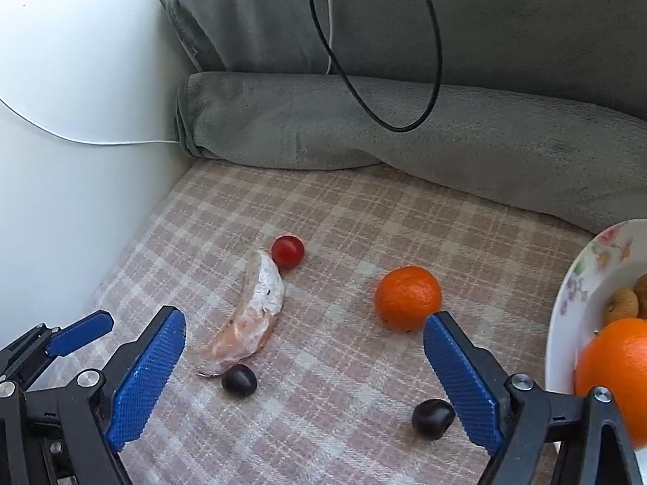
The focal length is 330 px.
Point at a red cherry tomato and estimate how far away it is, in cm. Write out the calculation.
Location: (288, 251)
Endpoints: (279, 237), (296, 265)
Span in the image = √((296 - 279)² + (265 - 237)²) = 33 px
Real span ≈ 2.5 cm
Depth = focal length × real span / span in the image = 330 × 2.5 / 33 = 25.0 cm
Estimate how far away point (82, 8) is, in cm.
23.8
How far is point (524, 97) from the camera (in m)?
0.173
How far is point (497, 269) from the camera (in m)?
0.191
